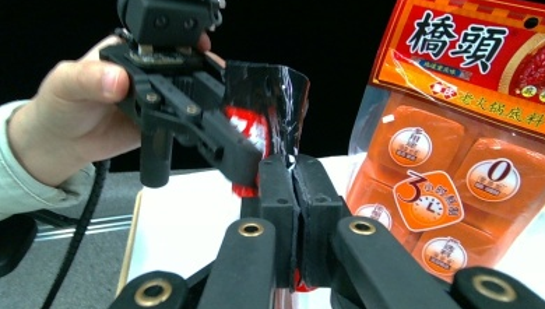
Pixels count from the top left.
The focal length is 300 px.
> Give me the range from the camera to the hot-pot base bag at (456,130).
26.0 cm
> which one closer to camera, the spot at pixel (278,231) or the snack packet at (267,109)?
the spot at pixel (278,231)
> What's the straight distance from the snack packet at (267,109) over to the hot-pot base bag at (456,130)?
20.1 cm
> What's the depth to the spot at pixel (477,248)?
26.8 cm
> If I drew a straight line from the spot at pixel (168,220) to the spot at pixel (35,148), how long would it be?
17.4 cm
